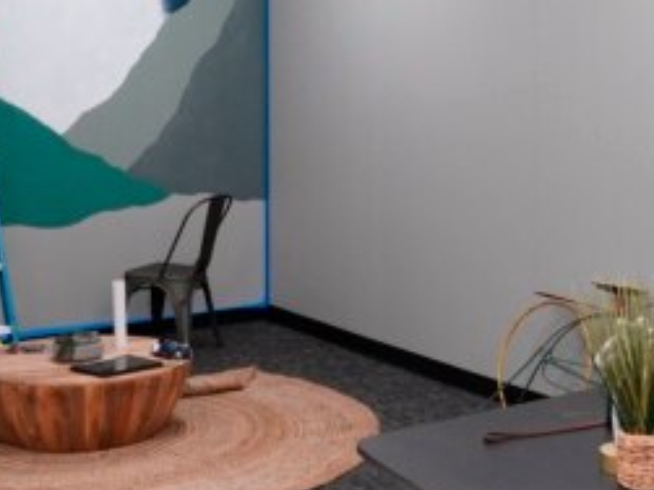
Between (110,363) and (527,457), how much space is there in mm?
2808

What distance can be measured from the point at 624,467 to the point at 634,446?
0.05 metres

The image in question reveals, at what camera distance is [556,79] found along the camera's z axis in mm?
5209

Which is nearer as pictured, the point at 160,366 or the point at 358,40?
the point at 160,366

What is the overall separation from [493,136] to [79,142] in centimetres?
241

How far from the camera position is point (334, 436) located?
17.0 feet

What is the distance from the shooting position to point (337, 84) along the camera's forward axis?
6.75 meters

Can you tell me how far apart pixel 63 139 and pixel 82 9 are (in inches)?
27.0

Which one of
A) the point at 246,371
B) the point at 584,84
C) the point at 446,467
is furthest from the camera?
the point at 246,371

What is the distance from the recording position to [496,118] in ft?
18.3

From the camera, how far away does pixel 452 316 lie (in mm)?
5958

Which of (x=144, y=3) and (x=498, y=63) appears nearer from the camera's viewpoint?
(x=498, y=63)

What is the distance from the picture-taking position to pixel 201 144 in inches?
285

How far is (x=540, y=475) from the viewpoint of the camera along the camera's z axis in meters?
2.43

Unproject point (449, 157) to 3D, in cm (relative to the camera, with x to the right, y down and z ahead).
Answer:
(56, -40, 591)

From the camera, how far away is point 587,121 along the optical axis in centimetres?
506

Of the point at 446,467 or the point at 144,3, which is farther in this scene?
the point at 144,3

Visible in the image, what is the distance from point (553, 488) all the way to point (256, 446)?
284 cm

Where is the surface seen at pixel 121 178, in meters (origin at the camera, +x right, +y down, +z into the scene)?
(-1.09, -0.36, 7.05)

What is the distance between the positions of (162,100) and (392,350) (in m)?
1.91

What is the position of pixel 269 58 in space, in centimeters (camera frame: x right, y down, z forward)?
(-33, -107, 739)

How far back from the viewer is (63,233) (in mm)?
6918

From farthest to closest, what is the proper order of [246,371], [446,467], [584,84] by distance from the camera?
[246,371]
[584,84]
[446,467]
